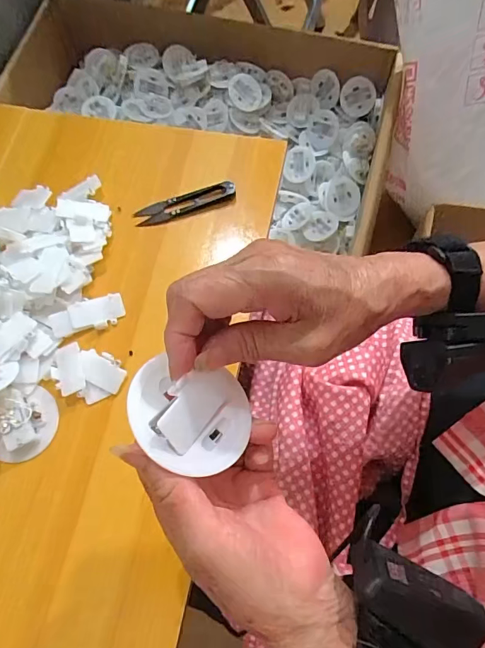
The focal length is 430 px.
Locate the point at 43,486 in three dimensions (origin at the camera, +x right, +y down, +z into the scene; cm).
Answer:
(-16.5, 13.6, 34.2)

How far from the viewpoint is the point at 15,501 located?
13.31 inches

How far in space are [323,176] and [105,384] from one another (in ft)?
2.294

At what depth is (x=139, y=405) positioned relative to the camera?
207 millimetres

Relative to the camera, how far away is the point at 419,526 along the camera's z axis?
1.085 feet

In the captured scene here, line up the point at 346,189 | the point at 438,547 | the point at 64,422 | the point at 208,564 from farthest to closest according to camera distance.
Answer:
the point at 346,189 → the point at 64,422 → the point at 438,547 → the point at 208,564

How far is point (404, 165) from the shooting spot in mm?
820

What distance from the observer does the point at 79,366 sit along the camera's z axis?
0.373m

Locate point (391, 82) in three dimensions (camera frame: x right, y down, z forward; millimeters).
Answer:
(255, -405, 777)

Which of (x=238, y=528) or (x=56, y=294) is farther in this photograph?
(x=56, y=294)

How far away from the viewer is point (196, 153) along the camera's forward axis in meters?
0.461

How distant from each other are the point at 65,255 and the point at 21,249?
3.9 cm

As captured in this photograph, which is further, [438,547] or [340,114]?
[340,114]

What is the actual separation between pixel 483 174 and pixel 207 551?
2.681 ft

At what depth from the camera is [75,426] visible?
0.360 metres

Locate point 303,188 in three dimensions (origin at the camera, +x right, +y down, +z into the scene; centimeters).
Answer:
(12.2, -26.7, 89.8)

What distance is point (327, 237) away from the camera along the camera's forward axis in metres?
0.830

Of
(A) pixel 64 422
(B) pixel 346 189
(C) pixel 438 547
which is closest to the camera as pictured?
(C) pixel 438 547

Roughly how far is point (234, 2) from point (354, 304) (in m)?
1.343

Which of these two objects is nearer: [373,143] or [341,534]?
[341,534]

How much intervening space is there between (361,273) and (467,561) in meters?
0.239

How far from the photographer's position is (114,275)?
0.412 metres

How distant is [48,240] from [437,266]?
338 millimetres
